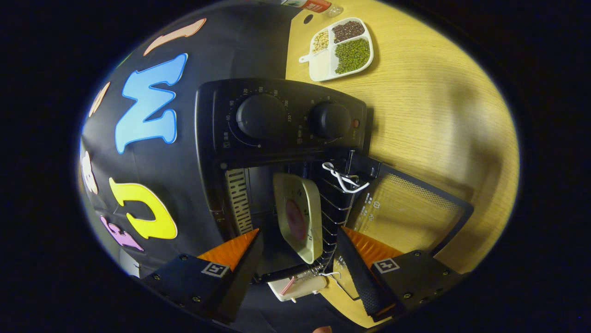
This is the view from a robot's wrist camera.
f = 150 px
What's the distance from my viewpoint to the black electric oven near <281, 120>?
3.9 inches
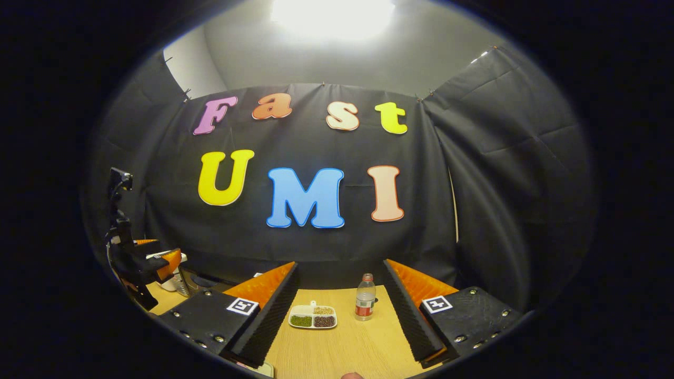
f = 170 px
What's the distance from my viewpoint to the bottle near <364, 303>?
15.5 inches
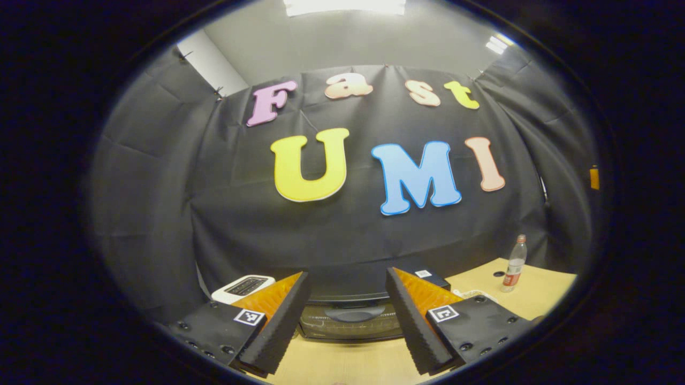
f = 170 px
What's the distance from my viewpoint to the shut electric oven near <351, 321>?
9.5 inches
